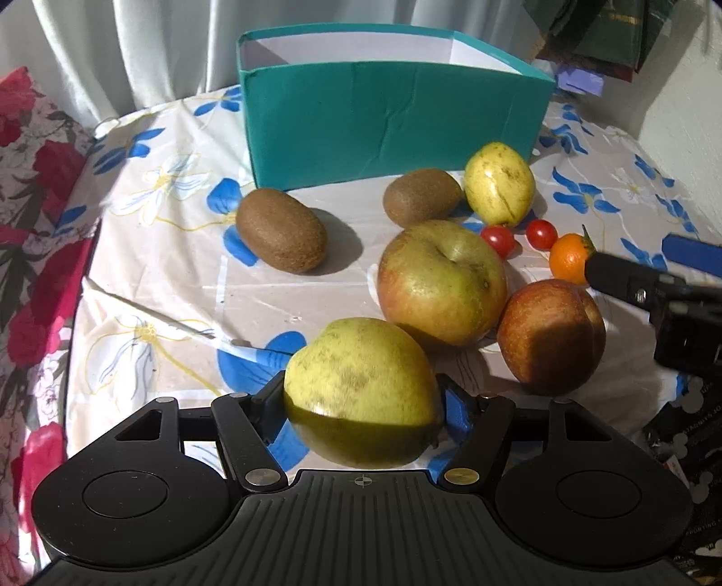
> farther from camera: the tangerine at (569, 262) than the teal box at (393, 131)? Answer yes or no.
No
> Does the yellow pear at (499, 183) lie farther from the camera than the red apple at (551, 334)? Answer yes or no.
Yes
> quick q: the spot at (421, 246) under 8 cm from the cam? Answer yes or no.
No
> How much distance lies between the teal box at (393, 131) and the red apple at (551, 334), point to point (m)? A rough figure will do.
About 0.19 m
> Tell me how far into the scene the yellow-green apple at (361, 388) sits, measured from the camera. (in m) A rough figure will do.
About 0.11 m
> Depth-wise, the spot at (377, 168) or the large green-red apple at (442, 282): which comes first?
The large green-red apple at (442, 282)
